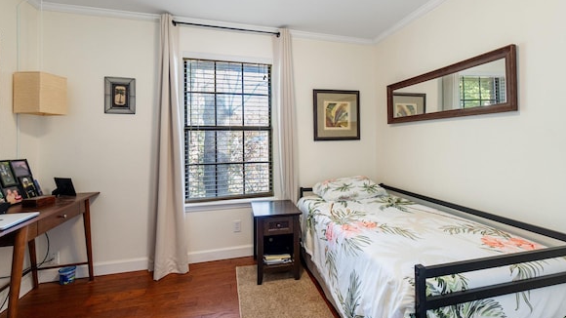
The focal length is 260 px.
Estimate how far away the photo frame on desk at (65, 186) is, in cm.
236.3
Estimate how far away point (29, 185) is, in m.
2.152
